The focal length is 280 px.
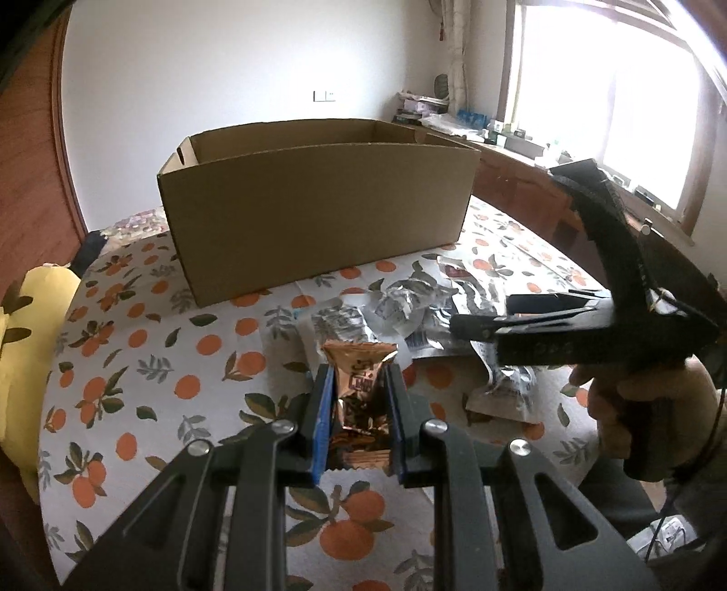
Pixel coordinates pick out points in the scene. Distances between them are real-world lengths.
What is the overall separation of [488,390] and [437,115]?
2.025 m

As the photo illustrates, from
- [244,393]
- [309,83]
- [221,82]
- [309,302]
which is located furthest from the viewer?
[309,83]

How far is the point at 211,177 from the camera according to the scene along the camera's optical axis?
0.154 metres

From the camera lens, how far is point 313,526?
4.25 inches

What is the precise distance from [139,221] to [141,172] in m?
0.911

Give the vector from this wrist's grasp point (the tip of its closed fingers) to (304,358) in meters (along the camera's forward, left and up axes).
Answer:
(0.062, 0.040, -0.005)

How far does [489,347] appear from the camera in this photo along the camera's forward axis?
186 millimetres

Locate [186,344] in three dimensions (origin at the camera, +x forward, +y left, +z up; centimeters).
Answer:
(18.8, 13.8, -3.4)

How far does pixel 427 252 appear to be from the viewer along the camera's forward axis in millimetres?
313

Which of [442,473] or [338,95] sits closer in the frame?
[442,473]

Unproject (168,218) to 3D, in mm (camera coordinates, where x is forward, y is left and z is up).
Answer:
(156, 136, 58)

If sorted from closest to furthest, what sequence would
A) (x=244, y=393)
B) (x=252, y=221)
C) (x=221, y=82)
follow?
(x=244, y=393) < (x=252, y=221) < (x=221, y=82)

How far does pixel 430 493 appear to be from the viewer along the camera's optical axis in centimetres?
12.6

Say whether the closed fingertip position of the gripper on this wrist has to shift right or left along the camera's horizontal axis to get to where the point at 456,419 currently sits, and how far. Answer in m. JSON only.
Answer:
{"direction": "right", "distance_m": 0.062}

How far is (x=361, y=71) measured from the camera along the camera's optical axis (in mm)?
1571

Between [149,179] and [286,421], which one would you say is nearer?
[286,421]

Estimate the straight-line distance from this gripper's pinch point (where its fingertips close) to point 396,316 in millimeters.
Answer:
78

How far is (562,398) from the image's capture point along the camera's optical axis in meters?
0.172

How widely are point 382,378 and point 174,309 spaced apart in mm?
206

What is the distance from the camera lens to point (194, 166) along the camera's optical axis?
14.3 cm

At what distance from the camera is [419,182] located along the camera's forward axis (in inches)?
9.61

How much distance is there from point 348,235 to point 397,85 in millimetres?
2284

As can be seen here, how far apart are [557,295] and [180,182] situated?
0.297 metres

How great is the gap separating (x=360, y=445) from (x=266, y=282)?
17.8cm

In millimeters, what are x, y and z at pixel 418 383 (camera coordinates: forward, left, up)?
(183, -39, -56)

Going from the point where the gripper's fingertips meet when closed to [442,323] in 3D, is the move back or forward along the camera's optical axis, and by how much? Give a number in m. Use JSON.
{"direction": "forward", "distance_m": 0.072}

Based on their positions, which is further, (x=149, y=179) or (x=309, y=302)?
(x=149, y=179)
